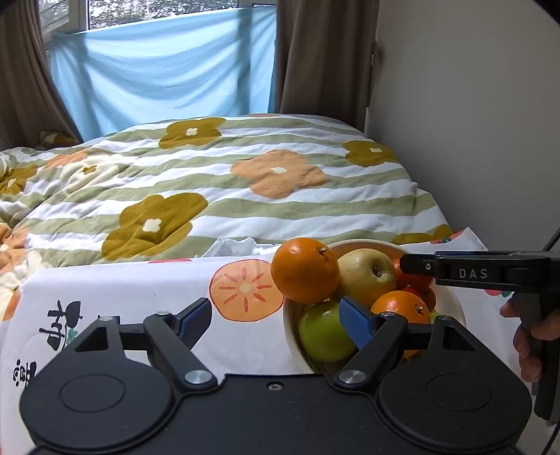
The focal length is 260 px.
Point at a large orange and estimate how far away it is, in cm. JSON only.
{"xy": [304, 269], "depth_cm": 20.9}
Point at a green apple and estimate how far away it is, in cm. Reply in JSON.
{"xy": [323, 337], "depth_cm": 19.9}
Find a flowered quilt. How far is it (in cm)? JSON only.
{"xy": [158, 190], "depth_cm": 71.1}
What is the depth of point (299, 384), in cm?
6.1
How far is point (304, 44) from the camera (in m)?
0.994
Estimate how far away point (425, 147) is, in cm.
90.0
